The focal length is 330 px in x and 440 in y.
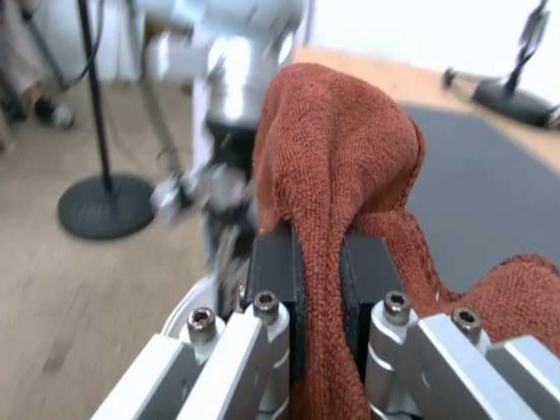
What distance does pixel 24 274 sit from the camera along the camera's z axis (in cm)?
111.7

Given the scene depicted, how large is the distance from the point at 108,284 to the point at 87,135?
98.5cm

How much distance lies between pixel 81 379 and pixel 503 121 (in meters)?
1.118

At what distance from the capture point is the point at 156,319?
1064 mm

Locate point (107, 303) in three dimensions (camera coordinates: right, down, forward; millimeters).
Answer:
(-567, 230, 1079)

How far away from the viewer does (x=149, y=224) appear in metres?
1.381

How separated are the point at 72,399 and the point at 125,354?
5.92 inches

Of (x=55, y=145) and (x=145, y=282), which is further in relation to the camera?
(x=55, y=145)

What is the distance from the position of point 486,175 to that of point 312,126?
38.2 centimetres

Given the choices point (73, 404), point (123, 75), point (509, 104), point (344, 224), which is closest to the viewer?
point (344, 224)

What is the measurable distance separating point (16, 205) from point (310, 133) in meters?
1.639

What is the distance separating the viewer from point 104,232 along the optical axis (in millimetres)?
1253

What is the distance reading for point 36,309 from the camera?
1.029m

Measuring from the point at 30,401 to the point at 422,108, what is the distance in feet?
3.468

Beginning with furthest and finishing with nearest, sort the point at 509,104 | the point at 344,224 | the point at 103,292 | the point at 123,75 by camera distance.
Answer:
the point at 123,75, the point at 103,292, the point at 509,104, the point at 344,224

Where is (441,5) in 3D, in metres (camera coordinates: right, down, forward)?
(0.560, -0.531, 1.133)

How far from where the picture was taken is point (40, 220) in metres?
1.308

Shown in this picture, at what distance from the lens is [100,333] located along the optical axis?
1.003 meters

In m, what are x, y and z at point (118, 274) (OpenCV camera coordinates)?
(-0.575, 0.171, 1.171)

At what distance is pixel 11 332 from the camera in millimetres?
965

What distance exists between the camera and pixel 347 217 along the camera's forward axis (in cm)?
12.1

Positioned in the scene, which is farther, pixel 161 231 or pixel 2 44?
pixel 2 44

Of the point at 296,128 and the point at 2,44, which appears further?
the point at 2,44
